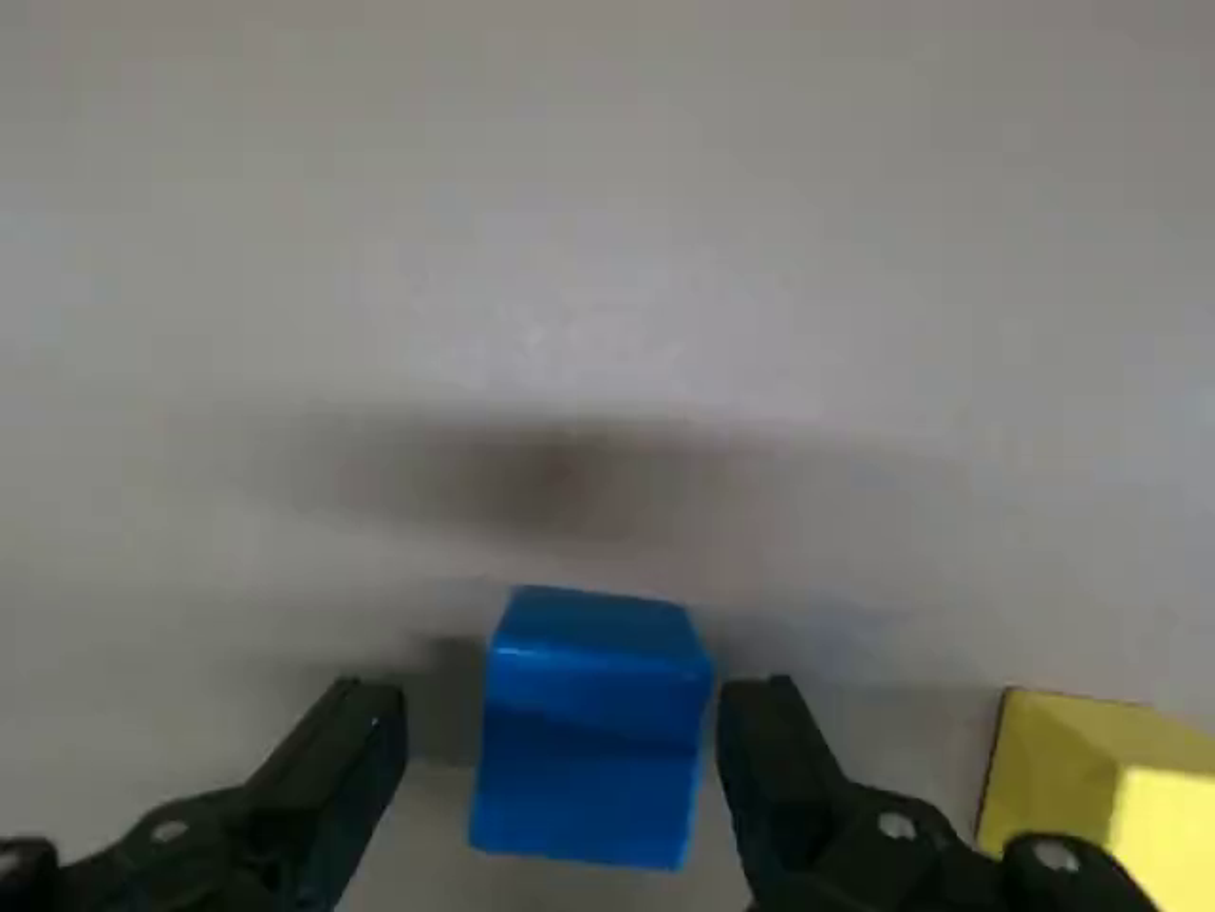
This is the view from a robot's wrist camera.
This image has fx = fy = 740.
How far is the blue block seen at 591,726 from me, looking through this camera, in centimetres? 15.8 cm.
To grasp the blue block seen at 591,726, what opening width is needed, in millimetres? 47 mm.
